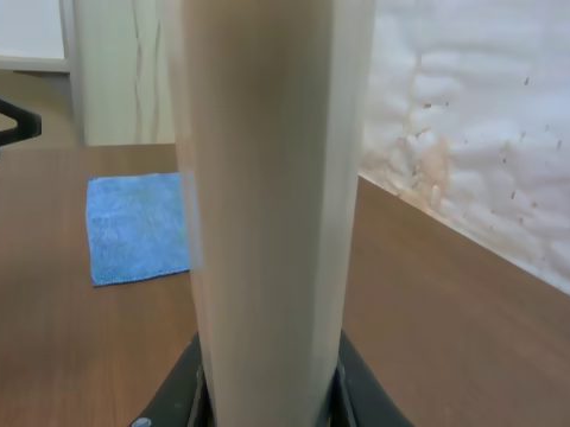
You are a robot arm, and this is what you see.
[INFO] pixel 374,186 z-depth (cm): 72.7
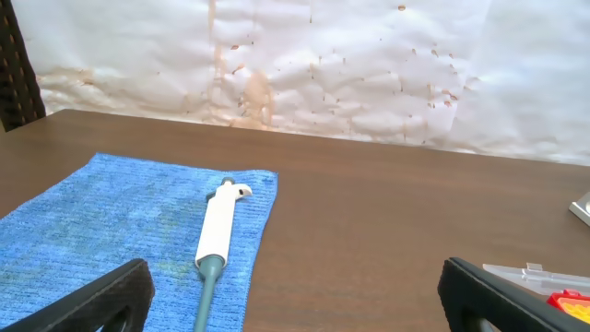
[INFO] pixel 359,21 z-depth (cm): 52.7
